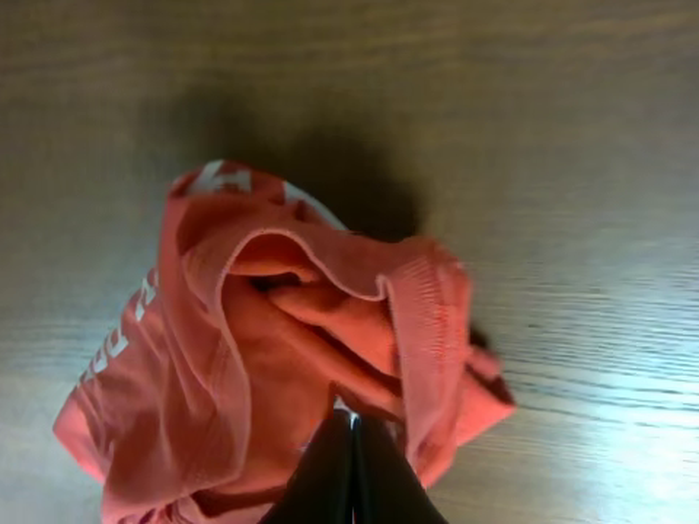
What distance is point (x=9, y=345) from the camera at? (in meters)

0.317 meters

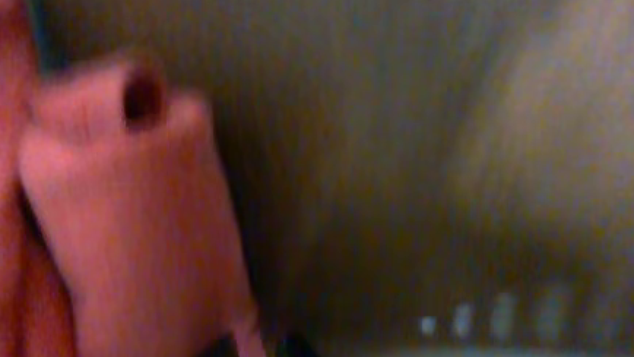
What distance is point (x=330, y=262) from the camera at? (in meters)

0.081 meters

